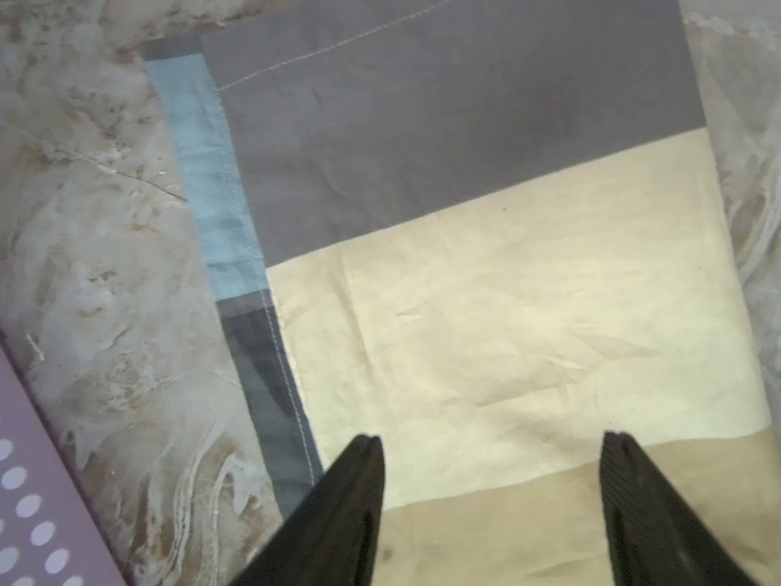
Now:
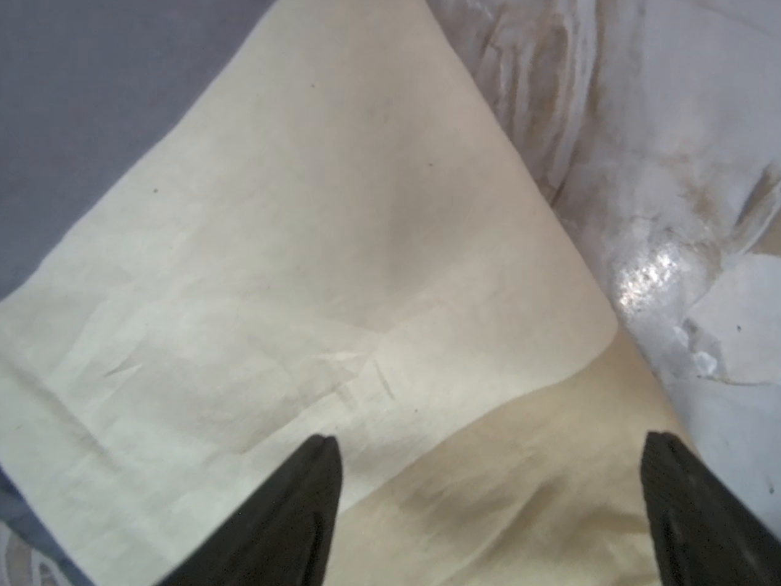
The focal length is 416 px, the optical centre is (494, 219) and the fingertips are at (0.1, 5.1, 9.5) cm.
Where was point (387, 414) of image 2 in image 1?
[589, 418]
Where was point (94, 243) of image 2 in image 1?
[444, 225]
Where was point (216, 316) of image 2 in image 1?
[489, 302]
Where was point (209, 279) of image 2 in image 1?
[500, 276]
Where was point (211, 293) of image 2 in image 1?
[496, 286]
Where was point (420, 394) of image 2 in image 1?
[618, 412]
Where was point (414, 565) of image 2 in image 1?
[585, 533]
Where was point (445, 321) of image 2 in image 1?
[661, 368]
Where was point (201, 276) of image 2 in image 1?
[496, 272]
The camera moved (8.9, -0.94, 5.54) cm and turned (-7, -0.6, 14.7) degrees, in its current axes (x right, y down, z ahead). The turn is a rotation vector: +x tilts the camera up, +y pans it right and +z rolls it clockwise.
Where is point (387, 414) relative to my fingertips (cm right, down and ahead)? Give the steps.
Match in image 1: (589, 418)
Lens distortion: small
Corrected for the turn = (589, 418) rotated by (7, 0.6, -14.7) degrees = (628, 330)
Shift in x = 628 - 387 = 241 px
Pixels from centre = 628 - 494 = 134 px
Depth = (focal length × move right - pixels from centre × move ahead) / shift = (416 × 8.9 - 134 × 5.54) / 241 = (3702.4 - 742.36) / 241 = 2960.04 / 241 = 12.3 cm
Right of the camera ≈ -3.2 cm
Down from the camera ≈ 5.4 cm
From the fingertips = (right, down, depth) - fingertips = (-3.2, 5.4, 12.3) - (0.1, 5.1, 9.5) = (-3.3, 0.3, 2.8) cm
Between the fingers? no
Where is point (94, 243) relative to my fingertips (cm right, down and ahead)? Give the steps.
Match in image 1: (444, 225)
Lens distortion: small
Corrected for the turn = (444, 225) rotated by (7, 0.6, -14.7) degrees = (445, 187)
Shift in x = 445 - 94 = 351 px
Pixels from centre = 445 - 494 = -49 px
Depth = (focal length × move right - pixels from centre × move ahead) / shift = (416 × 8.9 - (-49) × 5.54) / 351 = (3702.4 - (-271.46)) / 351 = 3973.86 / 351 = 11.3 cm
Right of the camera = (x - centre x) × depth / focal length = (94 - 494) × 11.3 / 416 = -10.9 cm
Down from the camera = (y - centre y) × depth / focal length = (243 - 219) × 11.3 / 416 = 0.7 cm
From the fingertips = (right, down, depth) - fingertips = (-10.9, 0.7, 11.3) - (0.1, 5.1, 9.5) = (-11.0, -4.4, 1.8) cm
Between the fingers? no
